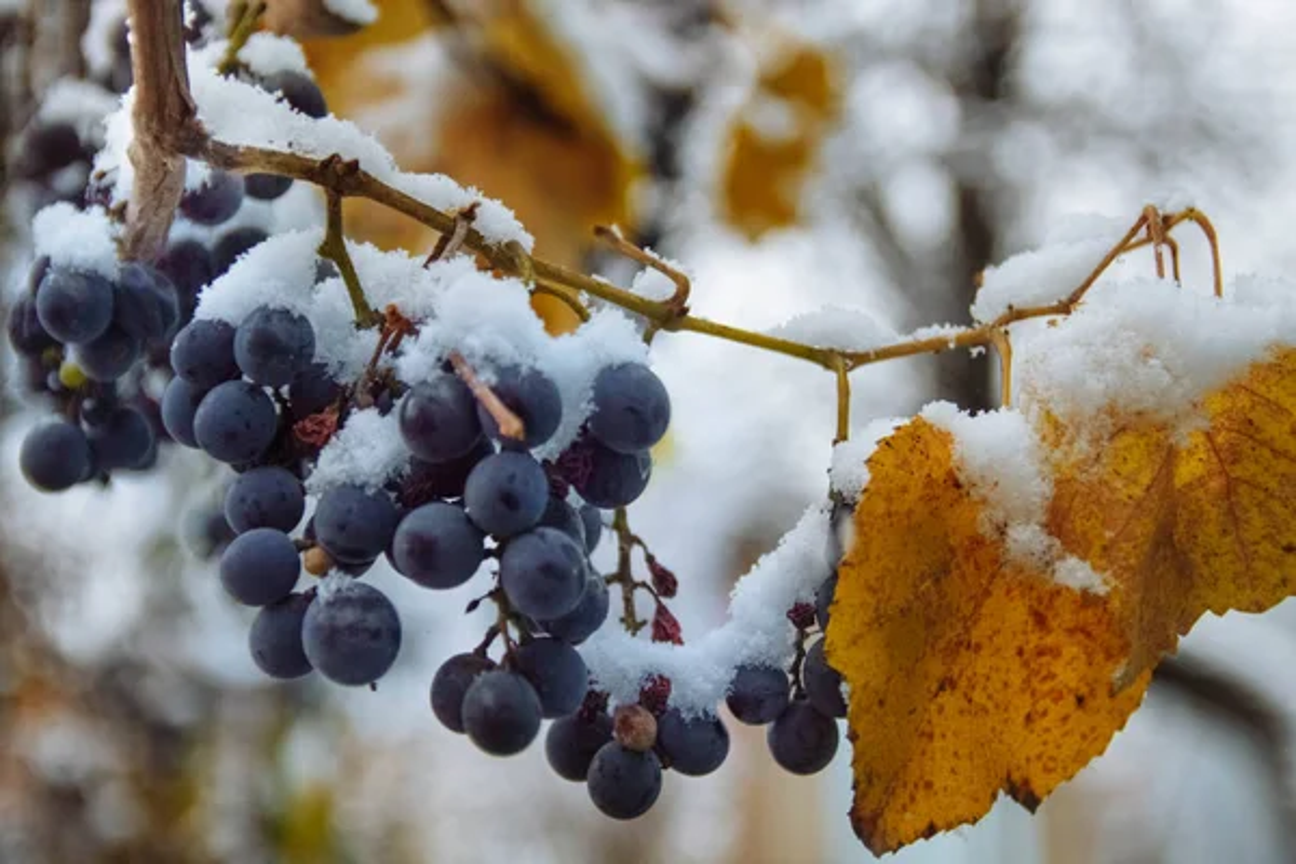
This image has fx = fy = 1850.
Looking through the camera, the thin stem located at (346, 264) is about 29.1 cm away.
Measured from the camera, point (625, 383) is 27.9 cm away.
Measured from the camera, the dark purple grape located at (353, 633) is 27.3 cm away.
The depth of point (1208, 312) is 30.1 cm.
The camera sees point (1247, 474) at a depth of 30.2 cm.
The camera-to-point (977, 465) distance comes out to 29.8 cm.
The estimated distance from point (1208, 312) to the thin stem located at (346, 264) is 13.9 cm.
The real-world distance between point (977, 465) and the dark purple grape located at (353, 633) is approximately 10.3 cm.
